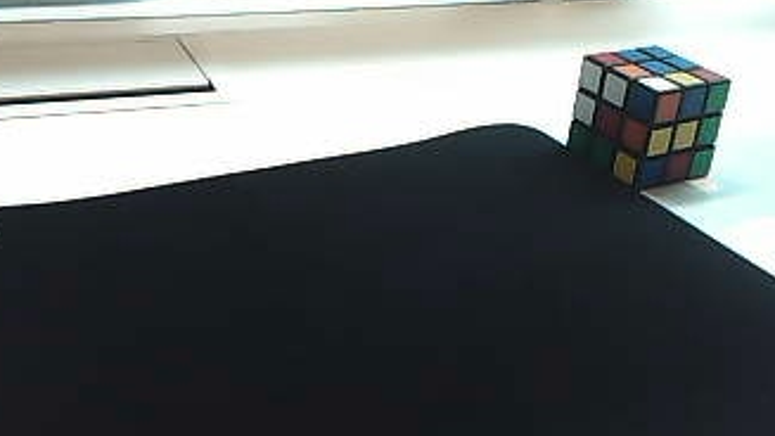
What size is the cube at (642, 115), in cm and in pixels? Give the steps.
Actual span ≈ 7.5 cm
Edges: (578, 100), (715, 134)
Span in pixels = sqrt((715 - 578)^2 + (134 - 100)^2) = 141 px
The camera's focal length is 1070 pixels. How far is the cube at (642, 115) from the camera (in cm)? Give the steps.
Distance from the camera = focal length * actual span / span in pixels = 1070 * 7.5 / 141 = 56.9 cm
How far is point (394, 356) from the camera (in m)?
0.41
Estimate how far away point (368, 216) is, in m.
0.50
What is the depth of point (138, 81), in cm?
63.0
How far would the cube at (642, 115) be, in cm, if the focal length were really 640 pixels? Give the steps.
Distance from the camera = focal length * actual span / span in pixels = 640 * 7.5 / 141 = 34.0 cm
